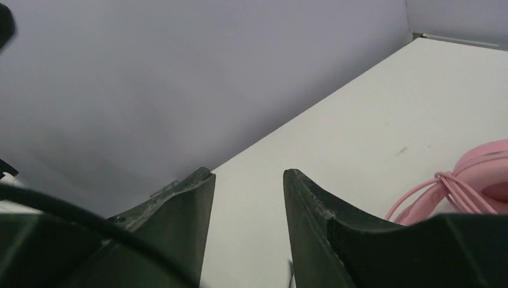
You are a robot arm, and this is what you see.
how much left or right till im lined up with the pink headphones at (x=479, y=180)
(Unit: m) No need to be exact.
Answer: 0.23 m right, approximately.
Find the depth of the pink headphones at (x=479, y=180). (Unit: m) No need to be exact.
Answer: 0.25 m, roughly.
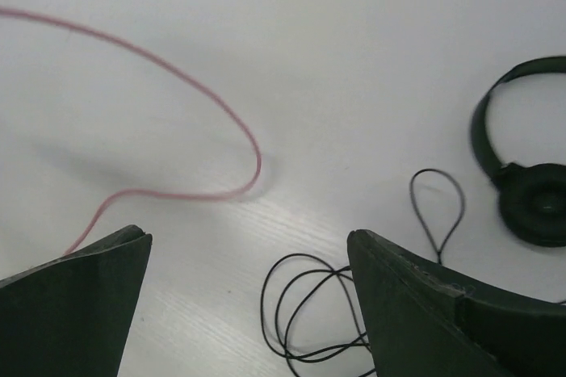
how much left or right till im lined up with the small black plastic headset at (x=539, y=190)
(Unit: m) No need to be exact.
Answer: 0.24 m right, approximately.
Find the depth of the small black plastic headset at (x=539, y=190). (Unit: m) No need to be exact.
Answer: 0.29 m, roughly.
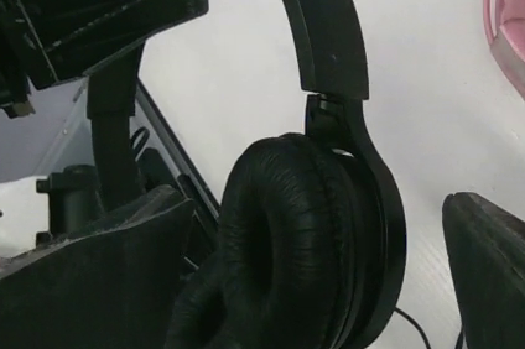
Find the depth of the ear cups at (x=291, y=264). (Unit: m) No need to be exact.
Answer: 0.15 m, roughly.
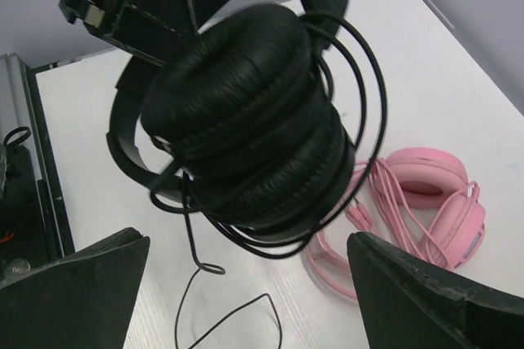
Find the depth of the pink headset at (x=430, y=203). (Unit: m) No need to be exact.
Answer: 0.46 m, roughly.
